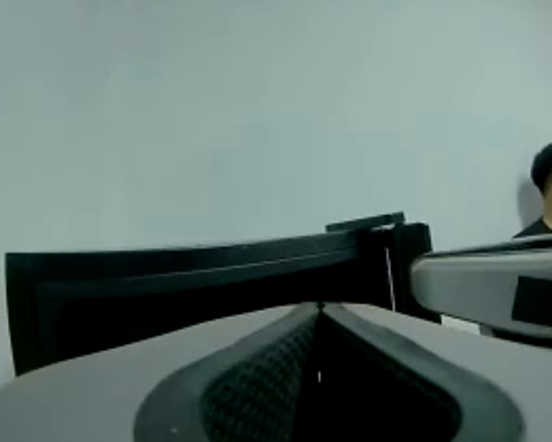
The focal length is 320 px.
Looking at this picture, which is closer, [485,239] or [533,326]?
[533,326]

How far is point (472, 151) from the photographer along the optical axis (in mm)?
1047

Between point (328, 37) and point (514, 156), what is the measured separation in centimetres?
88.6

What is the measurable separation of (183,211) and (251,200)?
8.30 inches

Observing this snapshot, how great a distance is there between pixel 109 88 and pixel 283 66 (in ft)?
1.913

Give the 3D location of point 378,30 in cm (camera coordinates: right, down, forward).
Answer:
(38.3, -70.8, 102.2)

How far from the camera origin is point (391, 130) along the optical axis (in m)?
1.030

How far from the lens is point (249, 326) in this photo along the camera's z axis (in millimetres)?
100

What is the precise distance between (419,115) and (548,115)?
69.2cm

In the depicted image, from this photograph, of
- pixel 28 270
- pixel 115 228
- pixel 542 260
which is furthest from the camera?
pixel 115 228

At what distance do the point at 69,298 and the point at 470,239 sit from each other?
1.173 meters

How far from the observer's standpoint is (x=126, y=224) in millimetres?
969

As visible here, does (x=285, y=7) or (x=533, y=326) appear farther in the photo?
(x=285, y=7)

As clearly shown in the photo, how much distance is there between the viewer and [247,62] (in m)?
0.997

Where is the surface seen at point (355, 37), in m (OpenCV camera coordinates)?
(0.286, -0.667, 1.018)

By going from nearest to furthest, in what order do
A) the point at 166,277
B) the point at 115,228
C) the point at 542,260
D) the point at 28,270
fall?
the point at 542,260 < the point at 28,270 < the point at 166,277 < the point at 115,228

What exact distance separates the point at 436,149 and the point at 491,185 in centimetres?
27.2

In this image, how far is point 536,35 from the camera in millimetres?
1064

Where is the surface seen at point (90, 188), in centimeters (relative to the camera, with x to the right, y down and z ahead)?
(-56.5, -8.0, 92.4)

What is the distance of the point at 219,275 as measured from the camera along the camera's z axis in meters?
0.281

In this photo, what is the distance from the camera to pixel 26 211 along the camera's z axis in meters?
0.696

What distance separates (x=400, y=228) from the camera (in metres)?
0.354

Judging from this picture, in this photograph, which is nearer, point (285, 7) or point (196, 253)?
point (196, 253)
